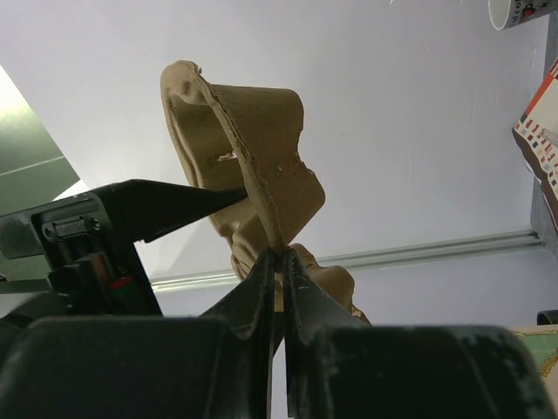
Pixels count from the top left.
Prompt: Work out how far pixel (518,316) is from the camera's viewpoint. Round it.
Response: 59 cm

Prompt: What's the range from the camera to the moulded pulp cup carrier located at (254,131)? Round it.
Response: 14 cm

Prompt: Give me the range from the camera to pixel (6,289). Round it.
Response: 13 cm

